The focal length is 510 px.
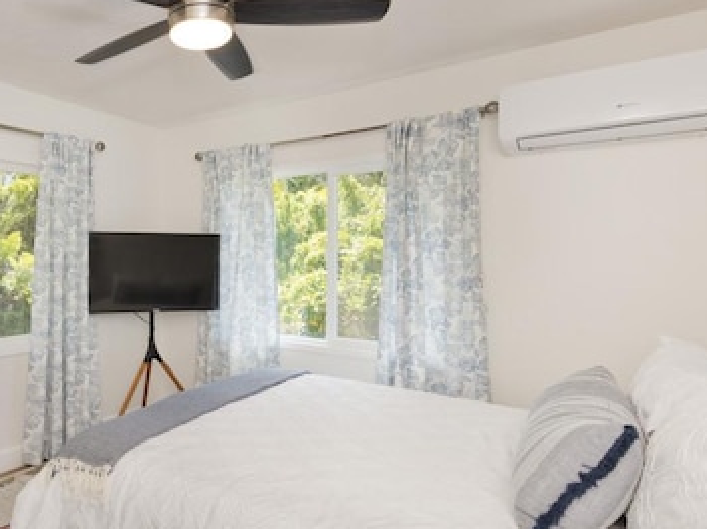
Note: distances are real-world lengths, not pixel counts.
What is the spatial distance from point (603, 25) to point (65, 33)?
8.64 feet

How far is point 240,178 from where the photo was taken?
12.1 feet

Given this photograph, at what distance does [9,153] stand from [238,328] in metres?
1.88

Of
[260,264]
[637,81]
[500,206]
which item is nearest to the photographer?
[637,81]

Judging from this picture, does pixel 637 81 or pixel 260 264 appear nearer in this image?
pixel 637 81

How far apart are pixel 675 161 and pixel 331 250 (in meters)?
2.00

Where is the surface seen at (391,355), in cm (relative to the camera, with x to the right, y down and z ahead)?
(22, 56, 306)

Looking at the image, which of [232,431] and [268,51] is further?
[268,51]

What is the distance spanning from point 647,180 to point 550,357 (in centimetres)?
99

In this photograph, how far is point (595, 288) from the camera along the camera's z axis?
2.70m

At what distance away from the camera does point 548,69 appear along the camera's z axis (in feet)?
9.22

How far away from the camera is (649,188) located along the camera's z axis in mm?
2597

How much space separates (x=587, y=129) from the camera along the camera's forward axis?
252 cm

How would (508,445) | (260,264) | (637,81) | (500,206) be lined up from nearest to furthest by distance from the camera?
(508,445)
(637,81)
(500,206)
(260,264)

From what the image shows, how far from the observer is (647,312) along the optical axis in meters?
2.58

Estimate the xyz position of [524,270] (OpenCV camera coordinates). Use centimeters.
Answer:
(92, 5, 286)

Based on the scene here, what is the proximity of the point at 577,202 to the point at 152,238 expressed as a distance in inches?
107

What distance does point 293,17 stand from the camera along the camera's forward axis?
5.98 feet

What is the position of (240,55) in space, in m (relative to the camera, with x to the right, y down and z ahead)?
(-0.47, -0.85, 2.11)

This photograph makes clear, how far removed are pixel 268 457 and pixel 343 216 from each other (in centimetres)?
214

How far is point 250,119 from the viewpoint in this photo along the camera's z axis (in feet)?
12.5

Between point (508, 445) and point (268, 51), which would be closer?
point (508, 445)

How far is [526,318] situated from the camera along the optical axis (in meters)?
2.84
